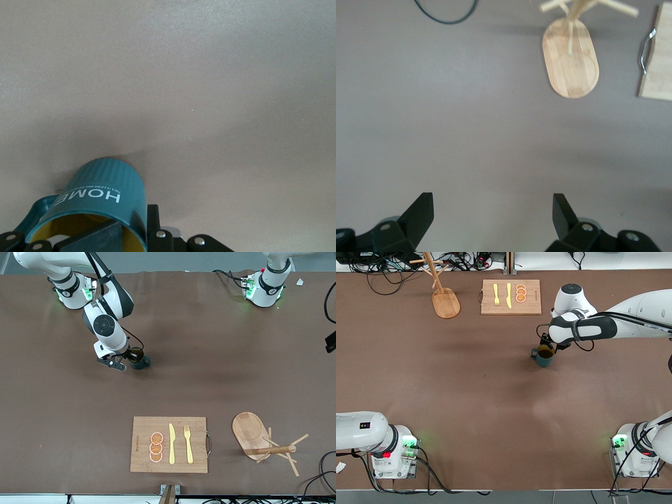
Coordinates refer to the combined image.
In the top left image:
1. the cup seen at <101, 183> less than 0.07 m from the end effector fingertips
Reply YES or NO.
YES
